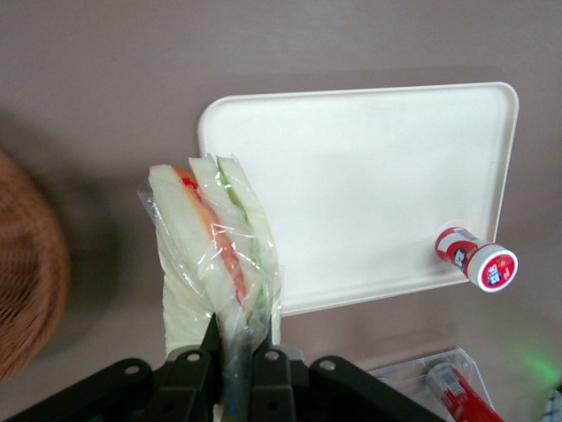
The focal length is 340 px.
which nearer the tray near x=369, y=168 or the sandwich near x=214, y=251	sandwich
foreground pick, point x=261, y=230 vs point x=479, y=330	point x=261, y=230
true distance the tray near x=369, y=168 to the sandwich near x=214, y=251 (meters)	0.308
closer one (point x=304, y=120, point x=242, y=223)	point x=242, y=223
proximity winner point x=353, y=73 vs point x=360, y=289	point x=353, y=73
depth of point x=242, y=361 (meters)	0.126
